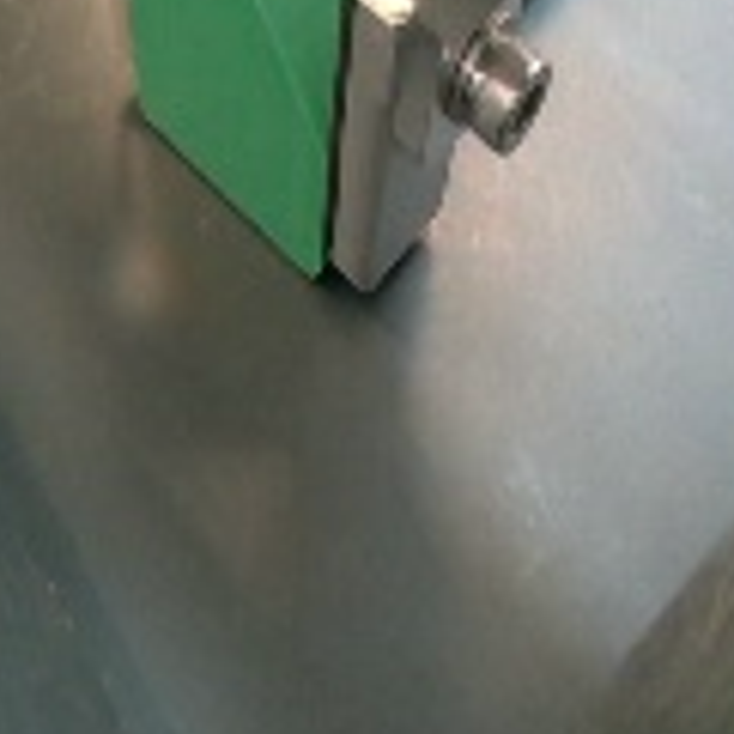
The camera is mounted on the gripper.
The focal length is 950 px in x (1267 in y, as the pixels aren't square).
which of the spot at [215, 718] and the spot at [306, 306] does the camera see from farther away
The spot at [306, 306].
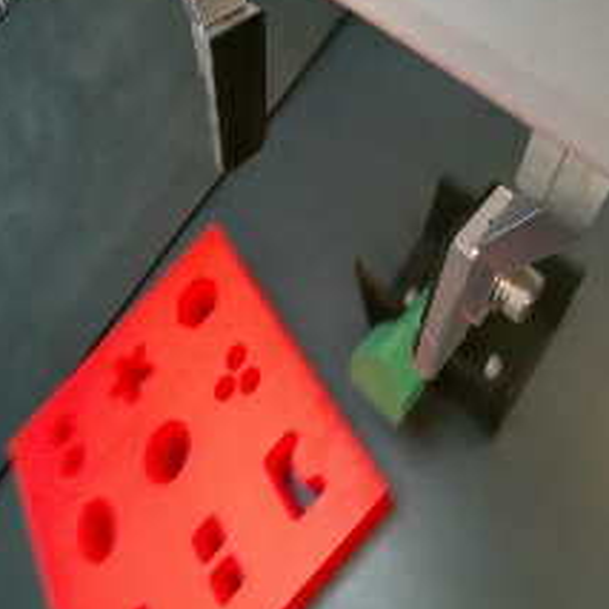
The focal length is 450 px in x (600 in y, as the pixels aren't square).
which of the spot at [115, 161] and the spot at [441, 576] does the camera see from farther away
The spot at [115, 161].
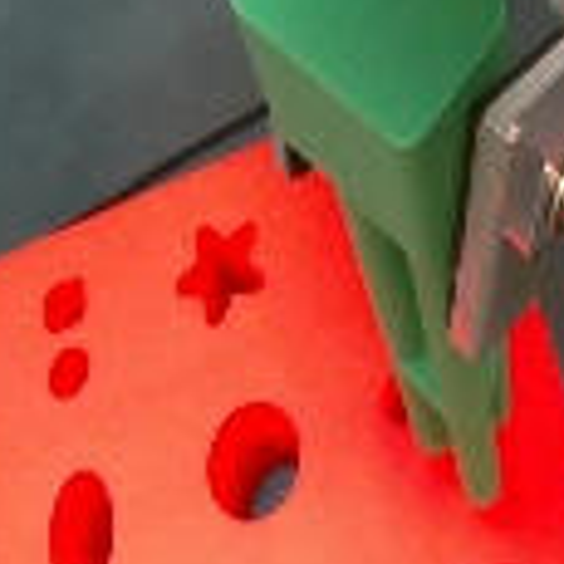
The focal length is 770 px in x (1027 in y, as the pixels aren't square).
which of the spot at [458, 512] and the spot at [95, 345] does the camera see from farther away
The spot at [95, 345].
